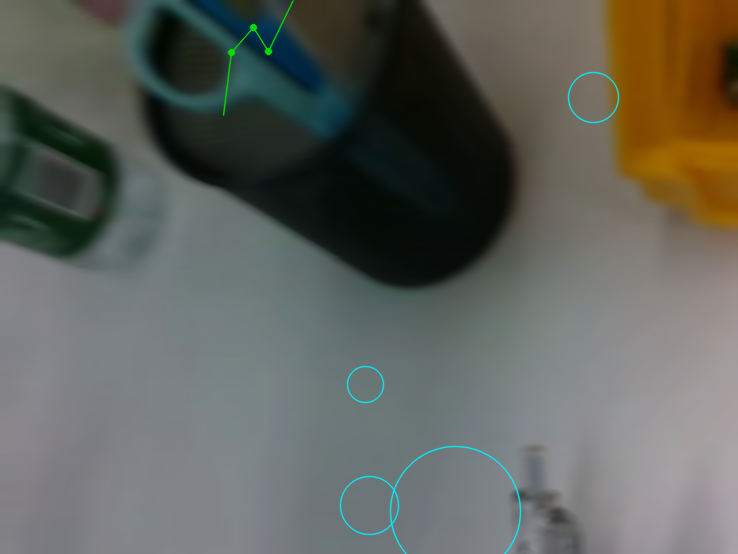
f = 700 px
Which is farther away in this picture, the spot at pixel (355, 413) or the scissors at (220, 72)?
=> the spot at pixel (355, 413)
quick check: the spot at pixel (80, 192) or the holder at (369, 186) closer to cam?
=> the holder at (369, 186)
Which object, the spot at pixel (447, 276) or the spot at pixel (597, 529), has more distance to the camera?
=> the spot at pixel (447, 276)
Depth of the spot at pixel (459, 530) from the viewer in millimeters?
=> 231 mm
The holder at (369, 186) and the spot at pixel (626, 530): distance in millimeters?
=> 127 mm
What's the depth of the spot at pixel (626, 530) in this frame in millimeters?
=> 209 mm
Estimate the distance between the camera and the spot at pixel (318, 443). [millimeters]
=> 261 mm
